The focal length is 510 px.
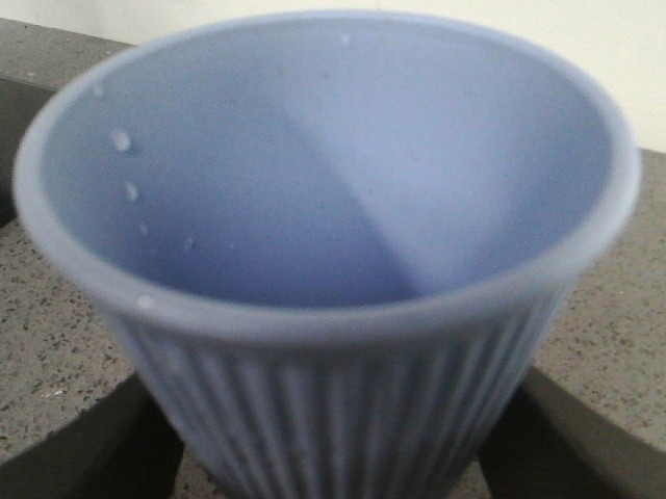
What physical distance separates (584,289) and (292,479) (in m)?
0.203

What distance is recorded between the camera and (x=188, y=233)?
0.104m

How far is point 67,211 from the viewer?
6.9cm

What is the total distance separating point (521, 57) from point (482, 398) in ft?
0.189

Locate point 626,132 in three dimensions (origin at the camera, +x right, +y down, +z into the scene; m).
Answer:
(0.040, -0.014, 0.070)

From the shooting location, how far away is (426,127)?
0.346 ft

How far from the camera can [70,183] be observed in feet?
0.243

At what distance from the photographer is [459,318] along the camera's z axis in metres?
0.050

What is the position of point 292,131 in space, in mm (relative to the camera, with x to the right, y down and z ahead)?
(-9, -23, 110)

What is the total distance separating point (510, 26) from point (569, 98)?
27.4 cm

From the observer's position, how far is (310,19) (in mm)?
100

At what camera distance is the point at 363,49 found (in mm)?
102

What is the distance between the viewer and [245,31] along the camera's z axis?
98 mm

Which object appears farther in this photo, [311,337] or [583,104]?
[583,104]

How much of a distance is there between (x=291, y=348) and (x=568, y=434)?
4.8 cm

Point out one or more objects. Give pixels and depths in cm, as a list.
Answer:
- pale blue ribbed cup (333, 187): 11.7 cm

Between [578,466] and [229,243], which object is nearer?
[578,466]

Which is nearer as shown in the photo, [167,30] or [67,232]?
[67,232]
